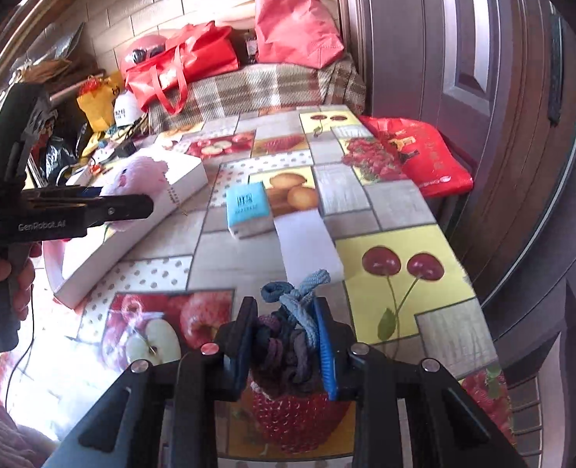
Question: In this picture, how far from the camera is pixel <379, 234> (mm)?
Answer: 247 millimeters.

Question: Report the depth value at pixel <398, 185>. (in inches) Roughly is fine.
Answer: 12 inches.

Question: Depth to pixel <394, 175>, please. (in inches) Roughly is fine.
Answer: 12 inches.

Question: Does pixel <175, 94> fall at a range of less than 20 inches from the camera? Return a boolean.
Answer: False

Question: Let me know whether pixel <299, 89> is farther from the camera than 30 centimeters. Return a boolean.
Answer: True

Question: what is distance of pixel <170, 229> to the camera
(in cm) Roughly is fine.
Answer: 30 centimeters.

